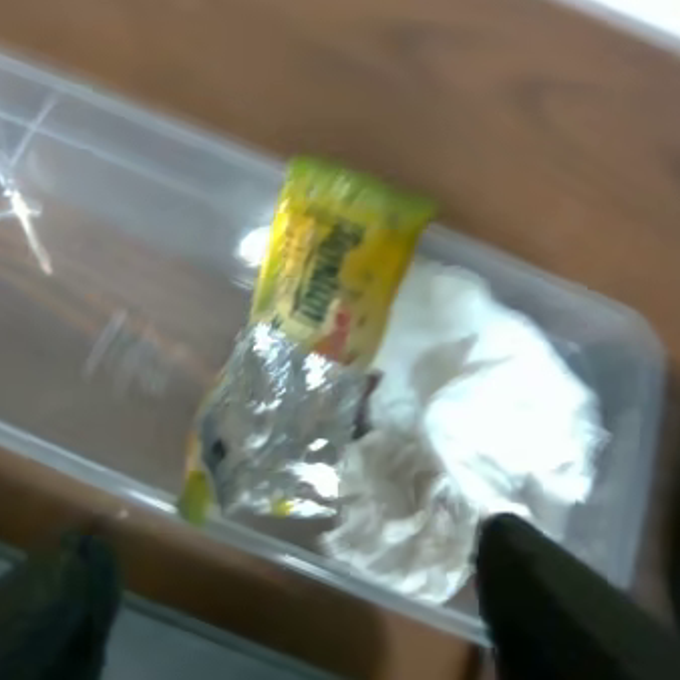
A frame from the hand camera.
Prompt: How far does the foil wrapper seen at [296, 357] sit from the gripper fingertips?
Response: 149 mm

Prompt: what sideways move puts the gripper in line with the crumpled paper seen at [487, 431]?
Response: 81 mm to the right

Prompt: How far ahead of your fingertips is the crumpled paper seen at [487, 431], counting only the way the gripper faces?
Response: 148 mm

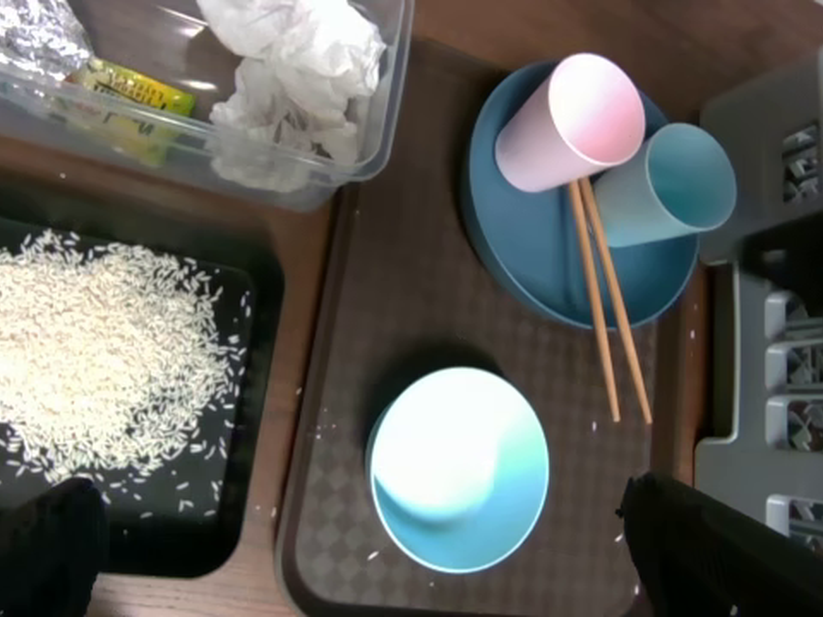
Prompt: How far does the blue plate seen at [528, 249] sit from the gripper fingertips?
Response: 358 mm

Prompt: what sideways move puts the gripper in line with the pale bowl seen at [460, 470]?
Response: 68 mm to the right

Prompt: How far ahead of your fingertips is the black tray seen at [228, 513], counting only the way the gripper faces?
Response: 170 mm

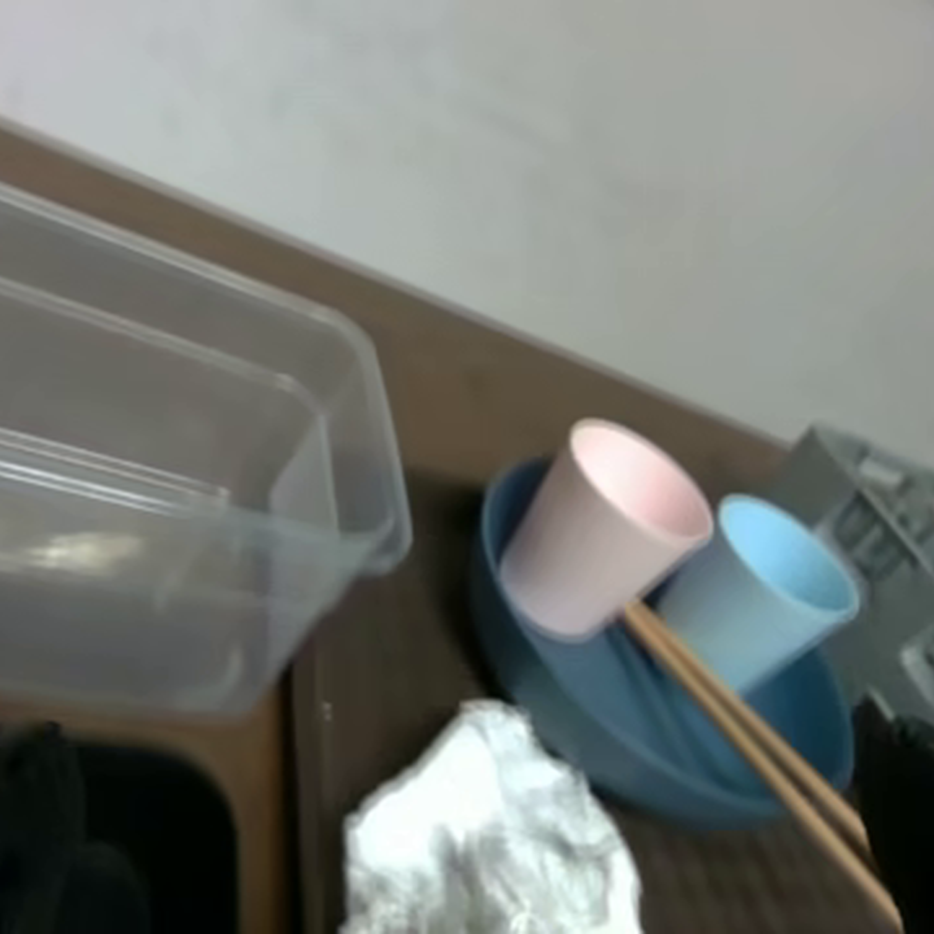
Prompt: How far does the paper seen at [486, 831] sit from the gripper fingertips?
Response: 201 mm

